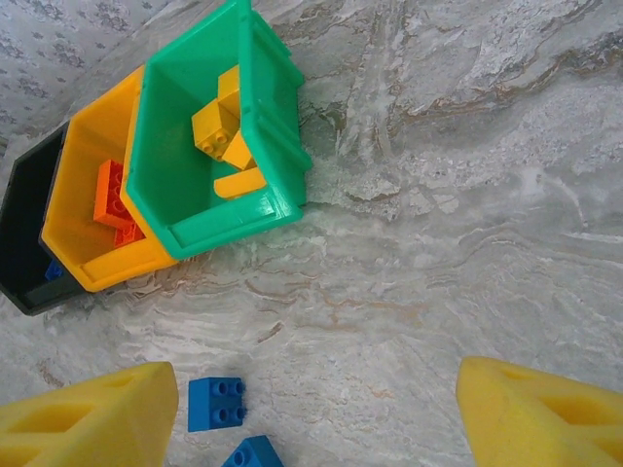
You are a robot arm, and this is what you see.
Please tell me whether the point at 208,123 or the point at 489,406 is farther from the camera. point at 208,123
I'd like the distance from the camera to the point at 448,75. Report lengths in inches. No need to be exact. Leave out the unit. 10
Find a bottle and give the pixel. Not found.
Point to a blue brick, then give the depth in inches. 216,402, 10 inches
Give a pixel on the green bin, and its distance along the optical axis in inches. 235,219, 11 inches
